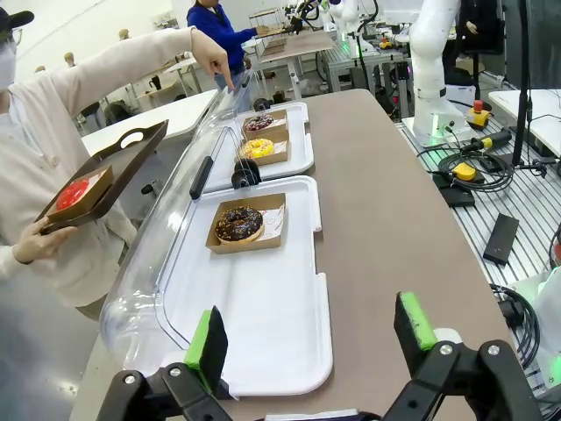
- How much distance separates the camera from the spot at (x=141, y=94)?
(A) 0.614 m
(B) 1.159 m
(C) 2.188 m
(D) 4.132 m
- D
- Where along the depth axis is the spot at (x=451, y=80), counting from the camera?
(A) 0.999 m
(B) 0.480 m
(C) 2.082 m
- C
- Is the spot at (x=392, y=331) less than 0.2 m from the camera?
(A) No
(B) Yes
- A
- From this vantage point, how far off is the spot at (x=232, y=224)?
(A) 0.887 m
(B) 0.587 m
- B
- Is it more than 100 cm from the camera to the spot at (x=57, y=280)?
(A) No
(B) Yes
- A
